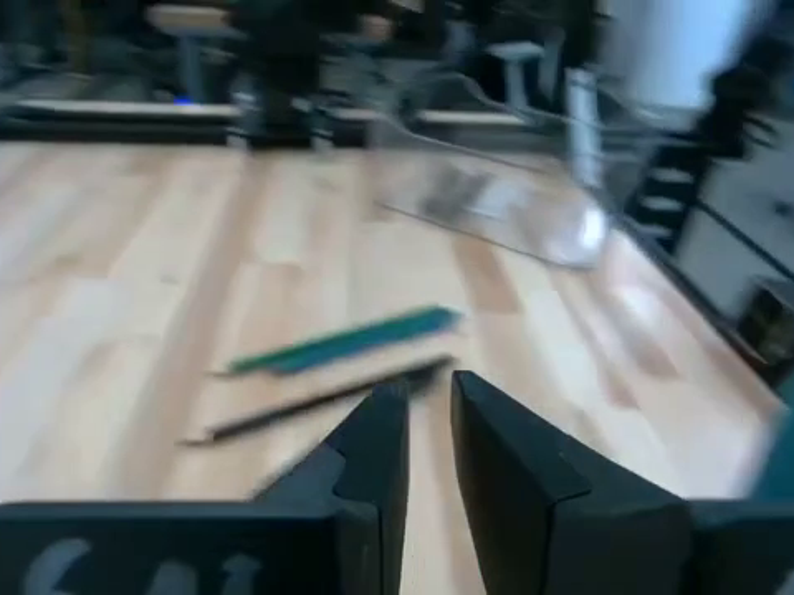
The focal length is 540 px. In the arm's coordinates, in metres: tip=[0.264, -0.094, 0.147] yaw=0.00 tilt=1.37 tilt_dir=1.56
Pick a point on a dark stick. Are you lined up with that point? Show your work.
Dark stick: pixel (315, 399)
Spot straight below the gripper: below the picture
Gap right in the picture ≈ -0.037 m
Gap up in the picture ≈ 0.166 m
Picture right, in the arm's axes = (cos(yaw), sin(yaw)) = (cos(0.00), sin(0.00)) = (1.000, 0.000)
Picture up, in the arm's axes = (-sin(yaw), cos(yaw)) = (0.000, 1.000)
Move = gap right · picture right + gap up · picture up = -0.037 · (1.000, 0.000) + 0.166 · (0.000, 1.000) = (-0.037, 0.166) m
New position = tip + move = (0.264, -0.094) + (-0.037, 0.166) = (0.227, 0.072) m
Length of the move = √((-0.037)² + 0.166²) = 0.170 m
Lined up (within 0.02 m)? 0.170 ≥ 0.02, so no
